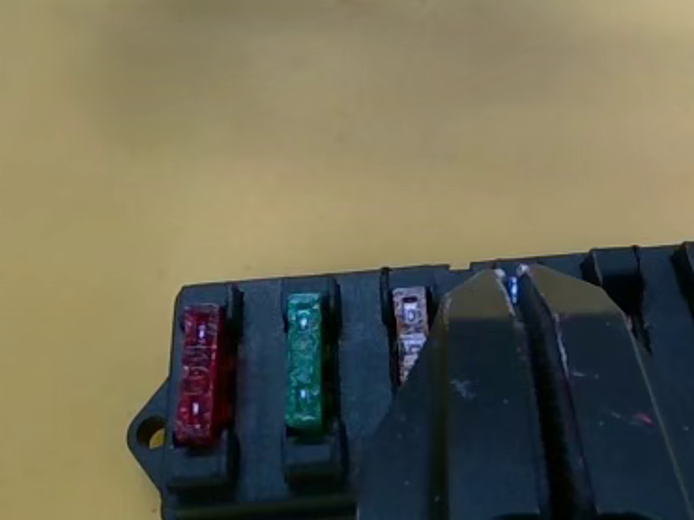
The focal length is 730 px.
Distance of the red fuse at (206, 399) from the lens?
Around 10.5 centimeters.
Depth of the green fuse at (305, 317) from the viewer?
It's roughly 11.3 centimeters from the lens.
